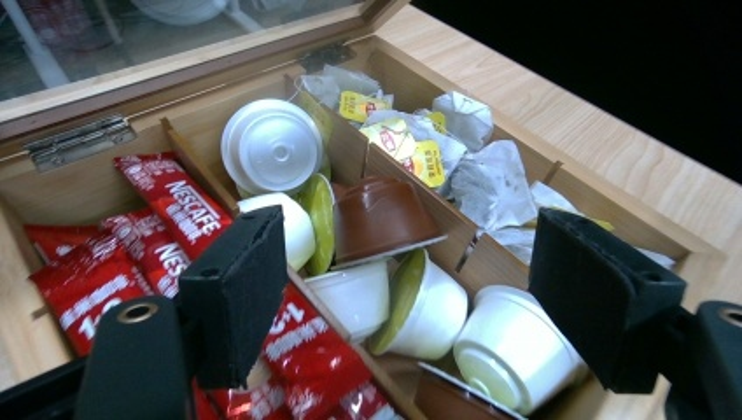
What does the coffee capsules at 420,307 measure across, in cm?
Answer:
Somewhere near 3.3 cm.
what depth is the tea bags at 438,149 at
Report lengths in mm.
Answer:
Somewhere near 208 mm.
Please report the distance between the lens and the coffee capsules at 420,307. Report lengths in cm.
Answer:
Estimated at 15.5 cm.
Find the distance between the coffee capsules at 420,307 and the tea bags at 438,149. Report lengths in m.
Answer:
Around 0.091 m.
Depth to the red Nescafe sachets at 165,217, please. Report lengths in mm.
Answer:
148 mm or so.
